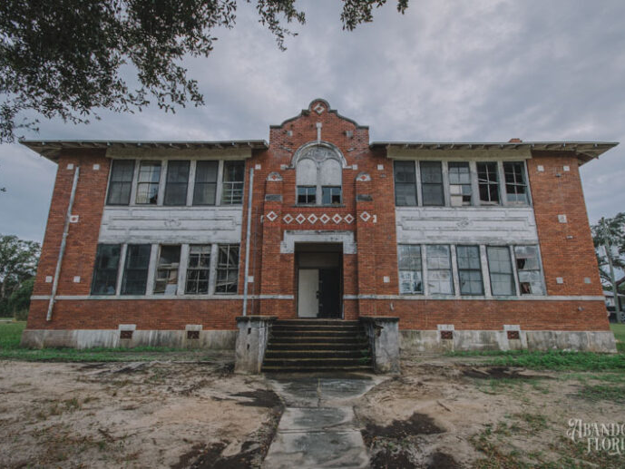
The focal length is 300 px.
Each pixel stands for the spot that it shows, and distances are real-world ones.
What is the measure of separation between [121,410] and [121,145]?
35.0 ft

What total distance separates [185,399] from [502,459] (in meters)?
4.90

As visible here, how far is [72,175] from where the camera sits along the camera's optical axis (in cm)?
1249

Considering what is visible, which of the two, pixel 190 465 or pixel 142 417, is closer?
pixel 190 465

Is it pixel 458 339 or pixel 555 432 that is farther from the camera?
pixel 458 339

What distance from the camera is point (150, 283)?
38.1 feet

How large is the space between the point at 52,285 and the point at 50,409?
861 centimetres

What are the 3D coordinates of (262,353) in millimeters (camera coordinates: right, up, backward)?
(-1333, -3208, -8278)

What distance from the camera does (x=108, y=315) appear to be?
37.4ft

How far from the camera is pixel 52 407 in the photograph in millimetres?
5018

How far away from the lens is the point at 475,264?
11448 mm

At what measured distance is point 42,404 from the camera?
17.1 feet

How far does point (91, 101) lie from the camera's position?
21.0 feet

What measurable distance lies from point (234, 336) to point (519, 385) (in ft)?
28.3

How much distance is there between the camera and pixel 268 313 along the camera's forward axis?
10786mm

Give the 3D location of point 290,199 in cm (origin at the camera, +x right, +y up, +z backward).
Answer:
(-84, 140, -1204)

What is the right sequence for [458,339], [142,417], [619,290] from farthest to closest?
1. [619,290]
2. [458,339]
3. [142,417]

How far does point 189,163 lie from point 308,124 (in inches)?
204

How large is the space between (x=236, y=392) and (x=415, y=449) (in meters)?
3.74

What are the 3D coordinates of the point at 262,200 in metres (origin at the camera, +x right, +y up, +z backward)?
(-1.94, 1.32, -12.03)

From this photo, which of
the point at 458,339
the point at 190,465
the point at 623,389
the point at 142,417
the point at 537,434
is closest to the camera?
the point at 190,465

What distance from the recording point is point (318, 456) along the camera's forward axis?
11.0 feet

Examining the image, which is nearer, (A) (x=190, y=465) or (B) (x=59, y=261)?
(A) (x=190, y=465)
